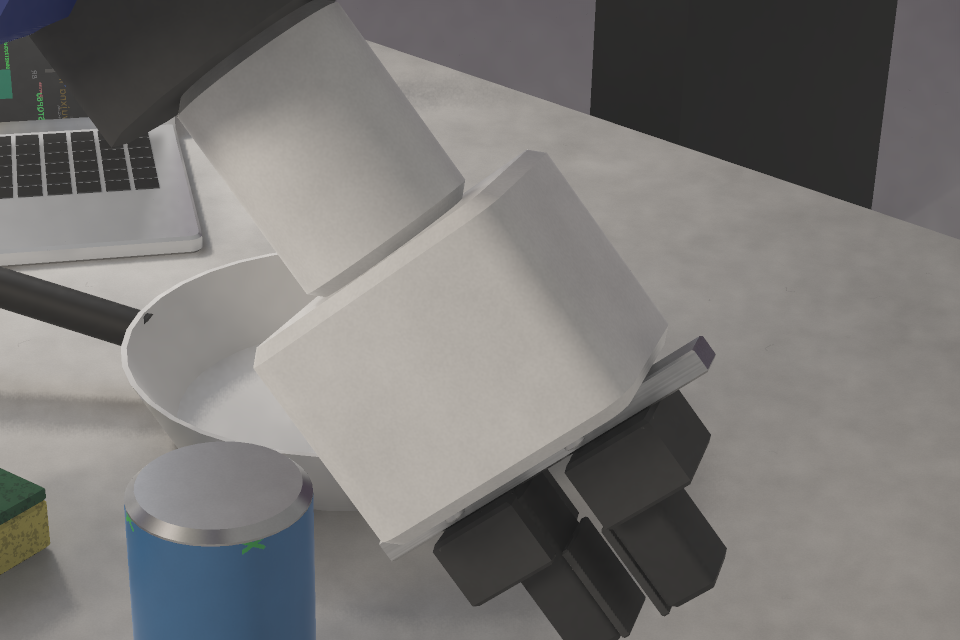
viewer distance to the spot at (409, 558): 89.9 cm
the spot at (162, 130) / the spot at (486, 594) distance: 96.9 cm
the spot at (409, 558) to the spot at (201, 218) straight line: 42.1 cm
depth of the spot at (201, 218): 124.9 cm
